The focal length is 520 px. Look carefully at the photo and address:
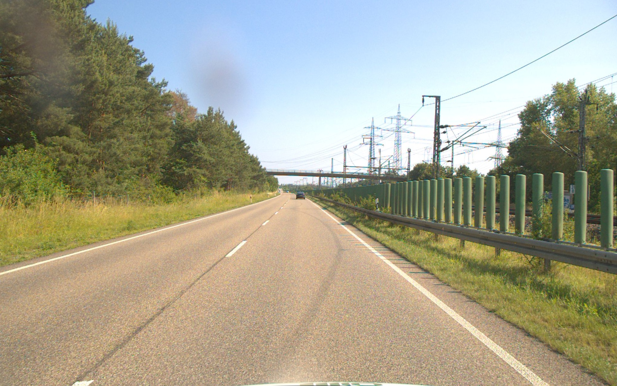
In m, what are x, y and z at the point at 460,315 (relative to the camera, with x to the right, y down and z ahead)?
(1.88, 1.53, 6.65)

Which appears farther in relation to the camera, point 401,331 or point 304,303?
point 304,303

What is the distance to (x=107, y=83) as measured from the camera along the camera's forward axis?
28.2 m

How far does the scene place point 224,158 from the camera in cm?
6394

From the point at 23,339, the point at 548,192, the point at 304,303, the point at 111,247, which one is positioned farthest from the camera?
the point at 111,247

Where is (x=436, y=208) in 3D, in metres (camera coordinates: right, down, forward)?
(3.83, 0.56, 16.15)

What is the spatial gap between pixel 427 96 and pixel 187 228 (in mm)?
32890

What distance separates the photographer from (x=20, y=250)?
1325 cm

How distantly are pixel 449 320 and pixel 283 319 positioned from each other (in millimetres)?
2022

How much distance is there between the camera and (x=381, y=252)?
13.7 metres

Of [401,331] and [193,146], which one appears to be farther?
[193,146]

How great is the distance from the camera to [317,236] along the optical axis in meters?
18.0

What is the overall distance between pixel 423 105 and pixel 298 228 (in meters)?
30.2

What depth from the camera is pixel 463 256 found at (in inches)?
480

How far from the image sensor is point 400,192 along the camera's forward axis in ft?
66.4

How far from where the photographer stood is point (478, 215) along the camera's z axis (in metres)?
12.9

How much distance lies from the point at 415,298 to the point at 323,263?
3.83 metres

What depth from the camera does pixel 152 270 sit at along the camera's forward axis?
33.3 feet

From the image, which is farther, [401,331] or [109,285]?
[109,285]

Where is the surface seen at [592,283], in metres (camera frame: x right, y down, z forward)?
(4.62, 1.47, 8.59)

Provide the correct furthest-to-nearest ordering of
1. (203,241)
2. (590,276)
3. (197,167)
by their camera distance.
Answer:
(197,167), (203,241), (590,276)

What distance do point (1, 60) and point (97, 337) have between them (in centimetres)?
2021

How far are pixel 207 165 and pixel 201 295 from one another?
188 feet
